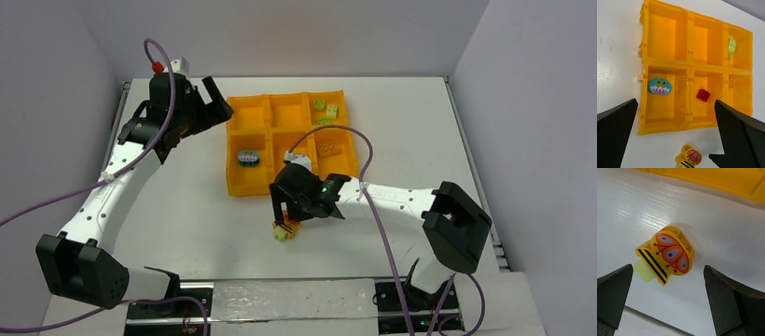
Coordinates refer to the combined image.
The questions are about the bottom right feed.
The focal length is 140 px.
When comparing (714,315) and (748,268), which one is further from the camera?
(748,268)

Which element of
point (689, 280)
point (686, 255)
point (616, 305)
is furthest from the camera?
point (689, 280)

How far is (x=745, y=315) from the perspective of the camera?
0.214 ft

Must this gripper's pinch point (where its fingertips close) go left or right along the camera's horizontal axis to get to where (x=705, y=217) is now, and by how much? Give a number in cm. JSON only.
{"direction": "right", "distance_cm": 4.5}

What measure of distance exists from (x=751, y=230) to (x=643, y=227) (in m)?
0.143

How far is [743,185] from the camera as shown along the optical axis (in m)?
0.124

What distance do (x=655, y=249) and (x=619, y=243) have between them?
3.02 inches

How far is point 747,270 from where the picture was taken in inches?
7.63

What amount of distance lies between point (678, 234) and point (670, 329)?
18.5cm

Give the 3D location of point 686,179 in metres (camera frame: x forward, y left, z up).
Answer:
(0.136, -0.005, 0.072)

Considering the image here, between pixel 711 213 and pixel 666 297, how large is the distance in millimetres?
152

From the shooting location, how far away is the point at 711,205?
17.2 cm

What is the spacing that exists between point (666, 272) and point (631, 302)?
123mm

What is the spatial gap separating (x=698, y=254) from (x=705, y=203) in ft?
0.229

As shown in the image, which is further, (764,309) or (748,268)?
(748,268)

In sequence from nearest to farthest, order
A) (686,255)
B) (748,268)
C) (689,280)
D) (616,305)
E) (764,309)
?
(764,309) < (616,305) < (686,255) < (748,268) < (689,280)

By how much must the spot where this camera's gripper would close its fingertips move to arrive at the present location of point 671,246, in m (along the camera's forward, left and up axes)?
(0.017, -0.003, 0.025)

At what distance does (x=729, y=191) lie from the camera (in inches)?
5.27

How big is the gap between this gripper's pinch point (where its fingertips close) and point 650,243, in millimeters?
43

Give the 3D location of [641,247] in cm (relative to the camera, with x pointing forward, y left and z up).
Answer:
(17.4, 5.1, 0.6)

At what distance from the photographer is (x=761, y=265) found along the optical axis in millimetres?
188

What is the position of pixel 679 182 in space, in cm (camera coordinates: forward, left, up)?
(16.8, 0.2, 8.5)

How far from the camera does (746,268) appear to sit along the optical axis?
0.193m

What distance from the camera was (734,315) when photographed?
77 mm

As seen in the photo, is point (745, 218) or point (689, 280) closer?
point (745, 218)

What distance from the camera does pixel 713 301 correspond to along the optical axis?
116mm

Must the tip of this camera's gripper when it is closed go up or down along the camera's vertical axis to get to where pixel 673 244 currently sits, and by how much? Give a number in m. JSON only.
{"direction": "up", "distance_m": 0.027}
